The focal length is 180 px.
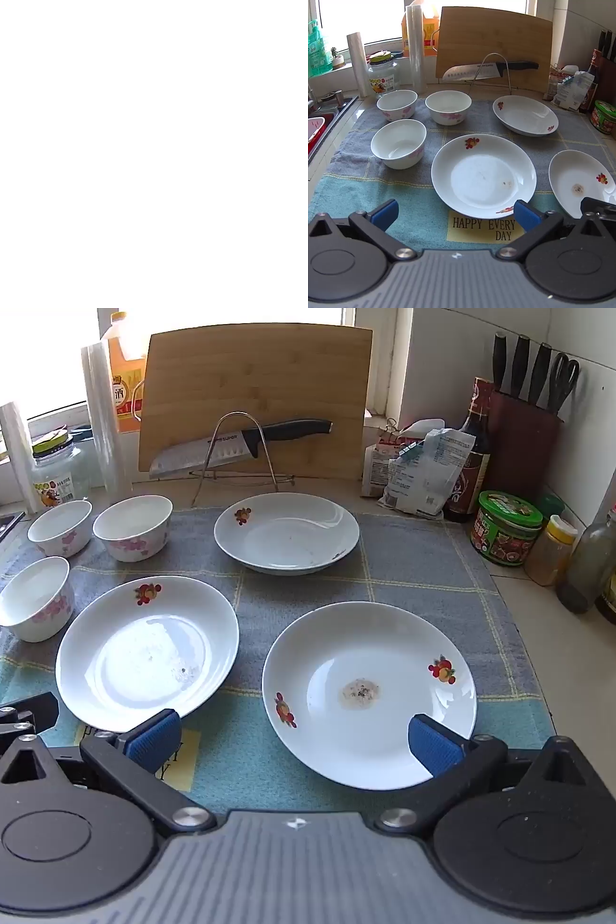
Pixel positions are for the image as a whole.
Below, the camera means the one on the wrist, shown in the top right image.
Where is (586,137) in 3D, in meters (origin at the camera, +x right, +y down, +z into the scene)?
(0.362, -0.051, 0.419)

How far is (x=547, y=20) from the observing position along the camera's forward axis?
0.38 metres

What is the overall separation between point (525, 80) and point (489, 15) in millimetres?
235

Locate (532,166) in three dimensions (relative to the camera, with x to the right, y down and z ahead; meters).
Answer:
(0.125, 0.021, 0.297)

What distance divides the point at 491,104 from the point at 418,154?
11.46 inches

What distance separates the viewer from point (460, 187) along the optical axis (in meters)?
0.29

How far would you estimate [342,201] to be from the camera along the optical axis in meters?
0.26

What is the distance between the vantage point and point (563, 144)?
39.0 centimetres

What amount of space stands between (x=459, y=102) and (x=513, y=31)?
287 mm

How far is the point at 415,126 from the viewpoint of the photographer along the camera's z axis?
1.102ft

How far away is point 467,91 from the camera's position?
1.828 feet

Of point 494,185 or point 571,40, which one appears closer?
point 494,185

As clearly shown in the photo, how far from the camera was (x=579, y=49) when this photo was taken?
1.495 feet

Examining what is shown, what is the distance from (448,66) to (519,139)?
30.2 centimetres

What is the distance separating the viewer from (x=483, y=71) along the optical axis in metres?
0.48

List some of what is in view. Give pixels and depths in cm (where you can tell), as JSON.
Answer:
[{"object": "grey-and-teal towel", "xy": [347, 190], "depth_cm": 28.1}, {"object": "bamboo cutting board", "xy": [494, 45], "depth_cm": 44.6}, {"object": "wire rack", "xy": [509, 75]}]

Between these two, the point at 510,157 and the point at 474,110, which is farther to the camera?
the point at 474,110

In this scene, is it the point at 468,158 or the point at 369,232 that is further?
the point at 468,158
